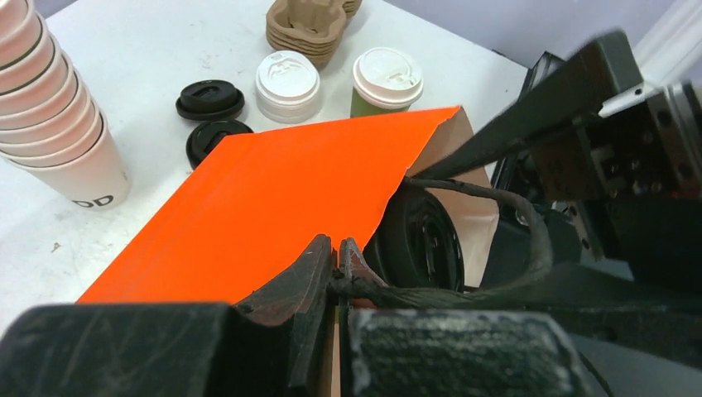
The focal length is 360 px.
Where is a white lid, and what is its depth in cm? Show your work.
Position in the image: (388, 83)
Edges: (353, 78), (421, 78)
Apparent span = 421 − 353 = 68 px
Real span ≈ 8.1 cm
Depth = focal length × real span ÷ apparent span = 360 × 8.1 ÷ 68 = 42.9 cm
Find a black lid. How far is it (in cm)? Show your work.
Position in the image: (205, 136)
Edges: (187, 153), (237, 120)
Apparent span = √((237 − 187)² + (153 − 120)²) = 60 px
Real span ≈ 7.5 cm
Depth = focal length × real span ÷ apparent span = 360 × 7.5 ÷ 60 = 45.0 cm
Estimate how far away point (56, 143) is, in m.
0.295
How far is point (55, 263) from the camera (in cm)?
37.7
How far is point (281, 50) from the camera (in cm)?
51.5
